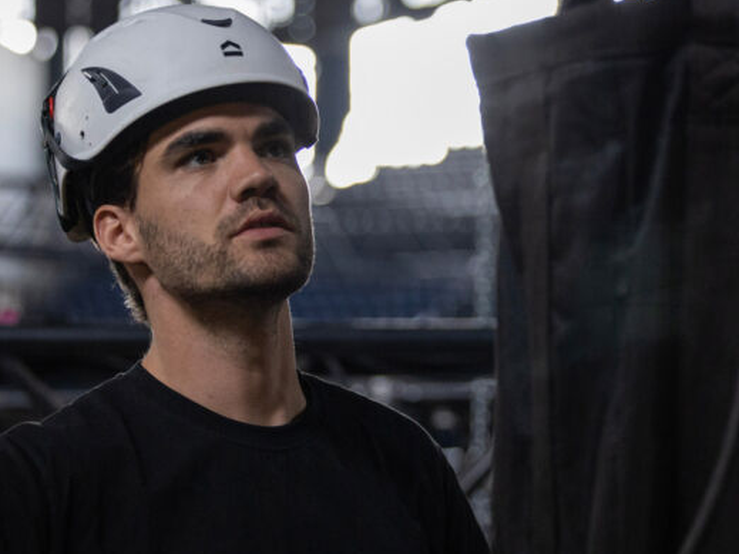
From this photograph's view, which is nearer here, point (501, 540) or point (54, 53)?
point (501, 540)

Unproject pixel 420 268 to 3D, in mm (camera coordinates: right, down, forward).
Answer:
(633, -106, 19680)

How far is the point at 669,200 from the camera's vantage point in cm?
124

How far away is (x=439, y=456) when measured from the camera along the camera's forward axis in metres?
2.13

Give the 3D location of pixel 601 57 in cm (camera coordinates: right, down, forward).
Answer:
(19, -18, 126)

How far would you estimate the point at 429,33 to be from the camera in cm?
2186

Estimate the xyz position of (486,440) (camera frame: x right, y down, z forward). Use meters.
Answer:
(0.36, 0.50, 4.88)

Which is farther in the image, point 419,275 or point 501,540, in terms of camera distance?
point 419,275

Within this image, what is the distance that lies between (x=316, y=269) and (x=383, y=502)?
17.3m

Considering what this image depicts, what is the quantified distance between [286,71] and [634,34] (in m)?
0.82

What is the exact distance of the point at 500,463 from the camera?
1368mm

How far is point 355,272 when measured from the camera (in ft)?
64.4

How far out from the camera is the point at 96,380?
159 inches

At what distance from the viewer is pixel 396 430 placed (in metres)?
2.11

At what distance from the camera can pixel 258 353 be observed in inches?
77.9

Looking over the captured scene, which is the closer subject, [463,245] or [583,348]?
[583,348]

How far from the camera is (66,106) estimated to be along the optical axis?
2.01 meters

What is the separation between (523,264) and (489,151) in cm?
10

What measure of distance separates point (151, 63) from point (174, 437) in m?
0.45

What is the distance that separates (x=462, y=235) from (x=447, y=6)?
3507 millimetres

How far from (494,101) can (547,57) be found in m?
0.07
